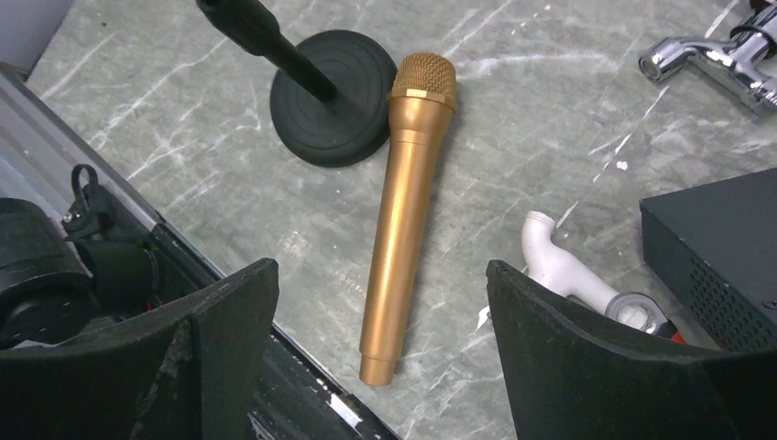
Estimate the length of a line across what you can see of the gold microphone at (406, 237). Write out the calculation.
Physical size ≈ 23.2 cm
Opposite edges: (390, 383), (428, 53)
Apparent size = √((428 − 390)² + (383 − 53)²) = 332 px
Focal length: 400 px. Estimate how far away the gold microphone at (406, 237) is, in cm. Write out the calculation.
Distance from the camera = focal length × physical size ÷ apparent size = 400 × 23.2 ÷ 332 = 28.0 cm
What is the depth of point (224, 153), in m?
0.349
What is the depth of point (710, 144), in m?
0.261
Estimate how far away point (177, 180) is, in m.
0.360
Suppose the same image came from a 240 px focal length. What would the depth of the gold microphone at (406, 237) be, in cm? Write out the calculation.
Distance from the camera = focal length × physical size ÷ apparent size = 240 × 23.2 ÷ 332 = 16.8 cm
